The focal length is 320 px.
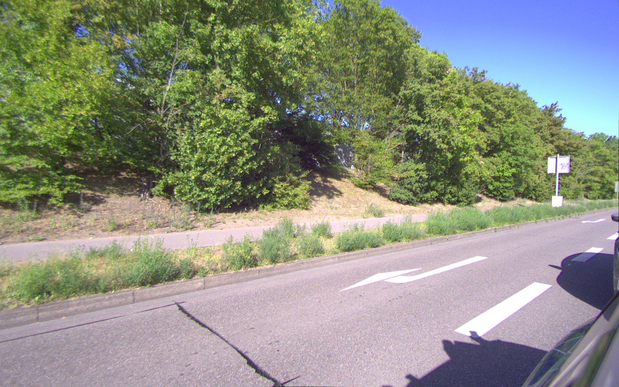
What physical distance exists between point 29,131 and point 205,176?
4697 mm

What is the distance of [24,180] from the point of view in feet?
26.7

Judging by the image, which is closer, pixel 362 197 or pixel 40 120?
pixel 40 120

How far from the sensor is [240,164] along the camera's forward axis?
10515mm

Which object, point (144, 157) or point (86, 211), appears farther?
point (144, 157)

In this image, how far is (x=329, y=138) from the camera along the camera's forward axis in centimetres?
1789

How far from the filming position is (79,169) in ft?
34.8

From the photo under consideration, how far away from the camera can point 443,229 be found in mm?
10220

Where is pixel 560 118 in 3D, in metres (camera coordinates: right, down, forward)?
(29.74, -8.01, 37.26)

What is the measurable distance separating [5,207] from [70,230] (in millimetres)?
1976

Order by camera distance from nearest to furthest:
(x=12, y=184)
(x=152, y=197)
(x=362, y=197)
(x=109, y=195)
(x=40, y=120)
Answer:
1. (x=12, y=184)
2. (x=40, y=120)
3. (x=109, y=195)
4. (x=152, y=197)
5. (x=362, y=197)

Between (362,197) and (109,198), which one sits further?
(362,197)

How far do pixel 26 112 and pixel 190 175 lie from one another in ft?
13.6

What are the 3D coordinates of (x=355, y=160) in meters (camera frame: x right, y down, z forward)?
(3.70, -2.11, 23.74)

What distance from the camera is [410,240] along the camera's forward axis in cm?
907

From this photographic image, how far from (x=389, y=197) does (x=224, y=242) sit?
1283 cm

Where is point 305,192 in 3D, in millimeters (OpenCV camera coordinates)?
(-5, 110, 13140)

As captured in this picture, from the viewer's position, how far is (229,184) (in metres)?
11.5

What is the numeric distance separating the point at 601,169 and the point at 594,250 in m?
65.9

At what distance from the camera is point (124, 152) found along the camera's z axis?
10172 millimetres

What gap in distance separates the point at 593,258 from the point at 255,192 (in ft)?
31.5

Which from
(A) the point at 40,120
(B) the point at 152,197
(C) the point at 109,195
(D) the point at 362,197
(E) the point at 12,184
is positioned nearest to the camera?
(E) the point at 12,184

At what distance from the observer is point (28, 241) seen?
269 inches
